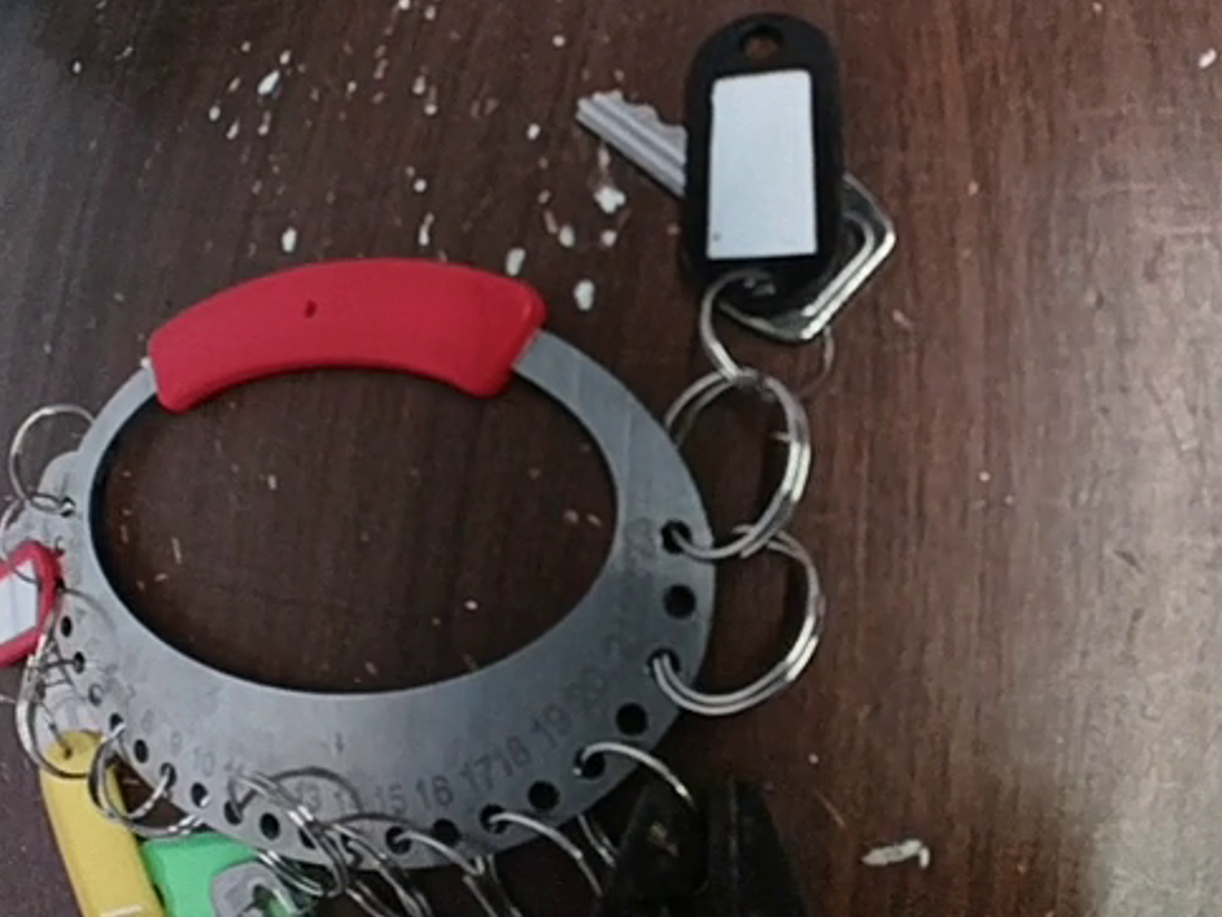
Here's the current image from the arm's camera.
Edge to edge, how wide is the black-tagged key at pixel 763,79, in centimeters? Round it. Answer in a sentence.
Width-wise, the black-tagged key at pixel 763,79 comes in at 2 centimeters.
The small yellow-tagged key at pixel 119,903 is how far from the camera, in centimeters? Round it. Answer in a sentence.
Relative to the camera, the small yellow-tagged key at pixel 119,903 sits at a depth of 11 centimeters.
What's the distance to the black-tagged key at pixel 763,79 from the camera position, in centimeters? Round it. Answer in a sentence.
In this image, the depth of the black-tagged key at pixel 763,79 is roughly 12 centimeters.
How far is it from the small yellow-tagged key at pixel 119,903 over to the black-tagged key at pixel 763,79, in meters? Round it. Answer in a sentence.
The distance separating the small yellow-tagged key at pixel 119,903 and the black-tagged key at pixel 763,79 is roughly 0.18 meters.
